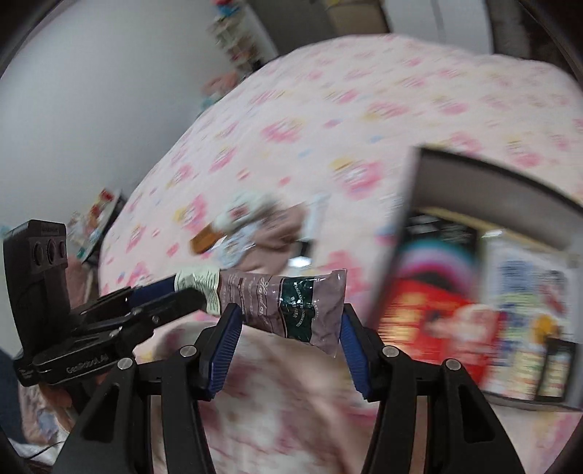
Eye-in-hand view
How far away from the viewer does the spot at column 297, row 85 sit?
Roughly 55.5 cm.
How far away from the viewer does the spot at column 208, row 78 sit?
Roughly 162.4 cm.
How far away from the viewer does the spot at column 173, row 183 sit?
Roughly 55.9 cm.
